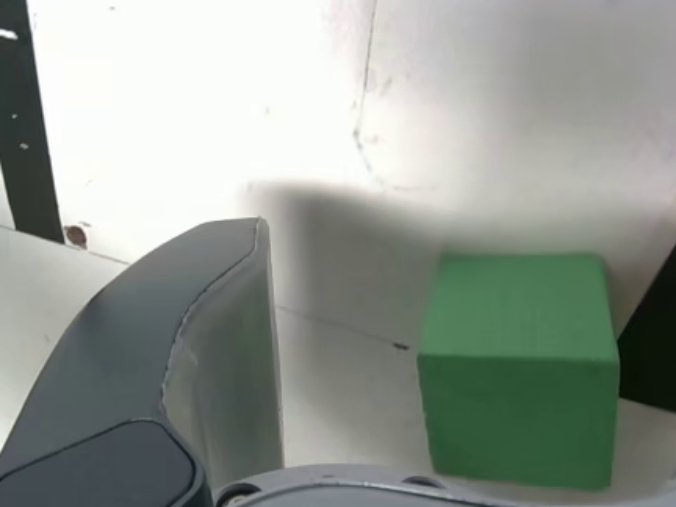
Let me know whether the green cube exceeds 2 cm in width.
Yes

